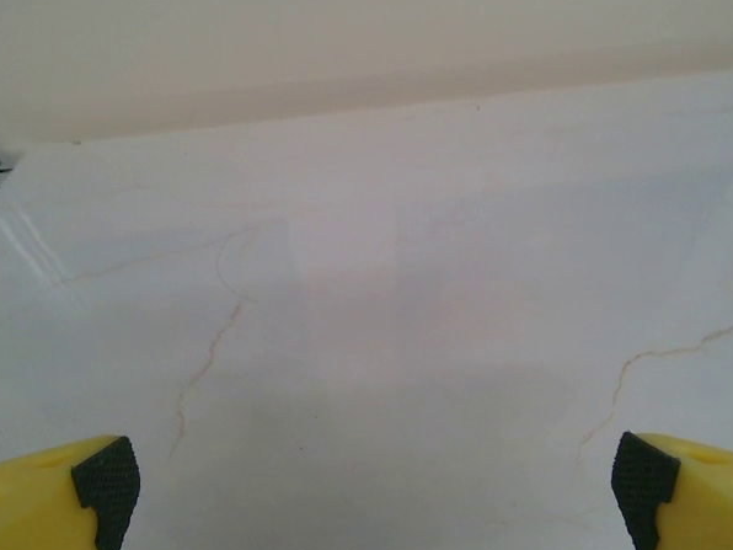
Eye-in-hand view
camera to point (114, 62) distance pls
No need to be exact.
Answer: 40 cm
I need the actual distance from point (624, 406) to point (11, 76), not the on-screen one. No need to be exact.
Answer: 50 cm
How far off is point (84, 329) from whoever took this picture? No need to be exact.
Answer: 28 cm
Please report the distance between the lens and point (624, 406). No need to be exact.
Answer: 22 cm
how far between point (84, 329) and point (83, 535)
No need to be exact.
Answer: 23 cm
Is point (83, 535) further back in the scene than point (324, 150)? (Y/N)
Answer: N
